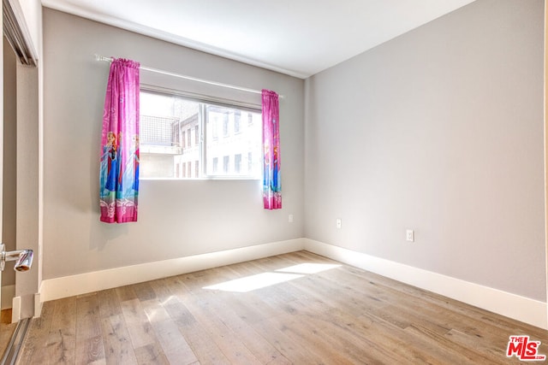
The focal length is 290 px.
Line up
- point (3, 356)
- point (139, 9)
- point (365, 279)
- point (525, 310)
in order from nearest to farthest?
point (3, 356) < point (525, 310) < point (139, 9) < point (365, 279)

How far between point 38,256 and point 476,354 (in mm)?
3070

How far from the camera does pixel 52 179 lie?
249cm

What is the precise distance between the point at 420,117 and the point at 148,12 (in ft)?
8.69

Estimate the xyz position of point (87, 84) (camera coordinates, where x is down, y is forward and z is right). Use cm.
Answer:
(-89, 262, -169)

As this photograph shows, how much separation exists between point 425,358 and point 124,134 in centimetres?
289

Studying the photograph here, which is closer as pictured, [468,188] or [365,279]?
[468,188]

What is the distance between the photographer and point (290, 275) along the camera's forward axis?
3088mm

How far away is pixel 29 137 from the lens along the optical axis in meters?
2.14

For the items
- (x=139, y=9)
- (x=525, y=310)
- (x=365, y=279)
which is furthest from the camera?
(x=365, y=279)

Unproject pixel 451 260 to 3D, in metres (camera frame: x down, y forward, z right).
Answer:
(0.68, 2.53, 1.55)

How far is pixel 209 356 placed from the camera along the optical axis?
1.74 metres

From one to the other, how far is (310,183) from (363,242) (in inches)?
44.2

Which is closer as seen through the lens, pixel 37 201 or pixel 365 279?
pixel 37 201

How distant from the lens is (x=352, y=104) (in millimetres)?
3398

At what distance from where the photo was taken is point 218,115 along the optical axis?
348 centimetres

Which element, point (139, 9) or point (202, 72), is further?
point (202, 72)

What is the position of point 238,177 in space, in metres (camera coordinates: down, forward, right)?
(-0.06, 3.56, -0.44)

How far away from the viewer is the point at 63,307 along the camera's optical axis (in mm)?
2344

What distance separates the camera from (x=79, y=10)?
250cm

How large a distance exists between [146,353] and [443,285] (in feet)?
7.94

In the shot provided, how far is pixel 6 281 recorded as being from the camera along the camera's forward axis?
2328mm

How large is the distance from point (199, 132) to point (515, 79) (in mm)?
2900
